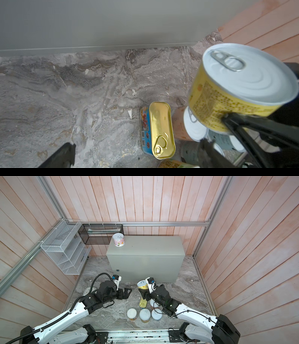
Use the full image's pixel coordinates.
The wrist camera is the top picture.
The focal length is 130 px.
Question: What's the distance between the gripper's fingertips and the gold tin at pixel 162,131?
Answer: It measures 17.9 centimeters.

